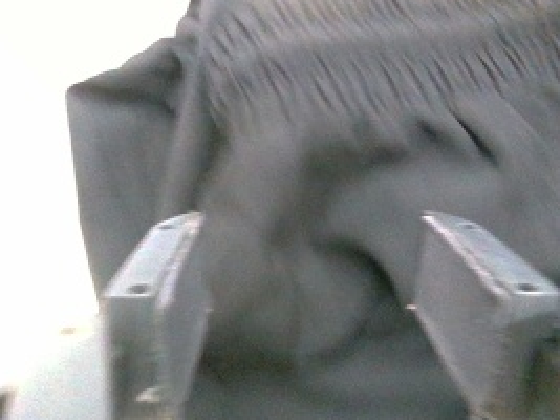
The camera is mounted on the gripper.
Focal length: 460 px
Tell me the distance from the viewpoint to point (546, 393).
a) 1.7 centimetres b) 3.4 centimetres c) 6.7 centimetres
c

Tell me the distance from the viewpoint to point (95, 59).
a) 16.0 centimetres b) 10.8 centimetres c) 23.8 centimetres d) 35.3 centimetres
c

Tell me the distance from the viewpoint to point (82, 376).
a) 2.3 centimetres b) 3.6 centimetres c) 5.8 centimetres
c

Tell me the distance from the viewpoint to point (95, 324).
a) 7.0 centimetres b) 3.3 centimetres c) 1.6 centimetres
a

